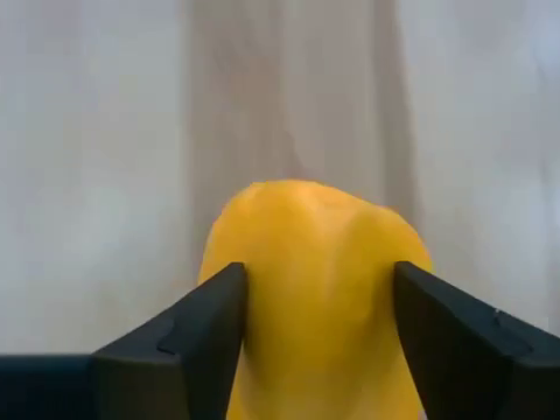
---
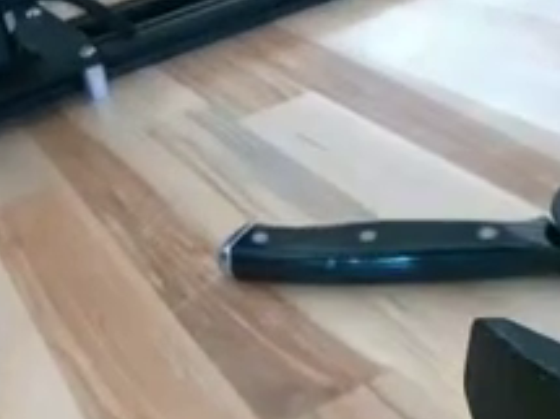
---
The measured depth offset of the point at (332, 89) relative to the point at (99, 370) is 6 inches.
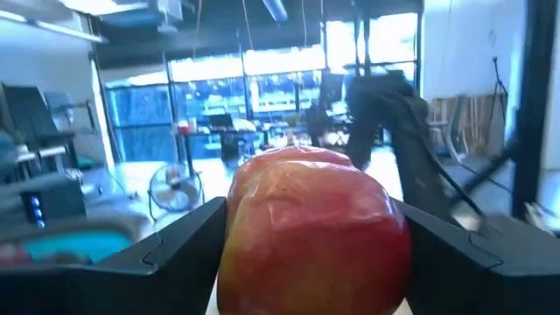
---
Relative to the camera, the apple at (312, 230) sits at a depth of 3 inches.
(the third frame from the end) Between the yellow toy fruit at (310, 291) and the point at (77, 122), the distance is 5 inches.
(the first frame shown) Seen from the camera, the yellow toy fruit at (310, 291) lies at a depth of 4 inches.
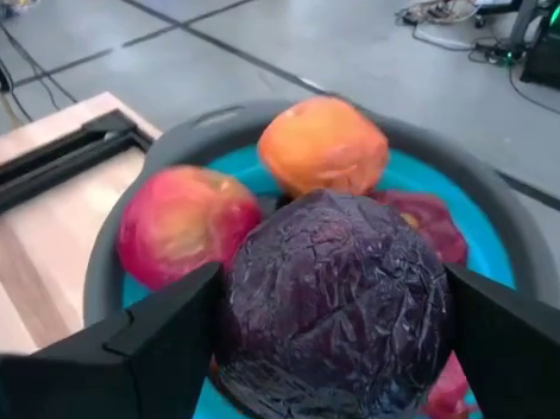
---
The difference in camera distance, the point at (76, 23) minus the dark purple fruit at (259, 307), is 118 inches.
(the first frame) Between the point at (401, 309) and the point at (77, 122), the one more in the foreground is the point at (401, 309).
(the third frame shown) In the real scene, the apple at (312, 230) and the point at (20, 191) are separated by 147 inches, point to point.
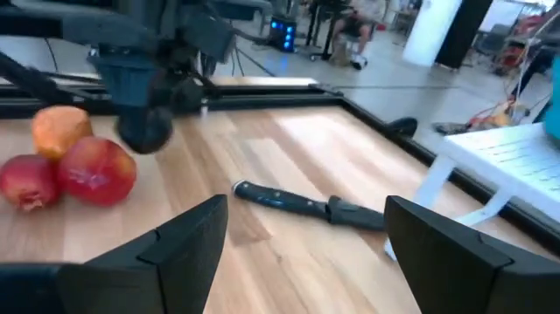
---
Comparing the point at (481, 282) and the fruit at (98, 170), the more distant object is the fruit at (98, 170).
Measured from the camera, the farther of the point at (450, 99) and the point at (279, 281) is the point at (450, 99).
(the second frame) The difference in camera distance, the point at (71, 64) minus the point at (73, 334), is 7 inches.
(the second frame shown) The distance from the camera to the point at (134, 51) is 19 inches.
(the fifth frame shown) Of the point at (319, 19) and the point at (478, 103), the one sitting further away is the point at (319, 19).
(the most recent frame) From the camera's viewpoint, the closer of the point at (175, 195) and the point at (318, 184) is the point at (175, 195).
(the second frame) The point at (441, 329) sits 10 inches from the camera.
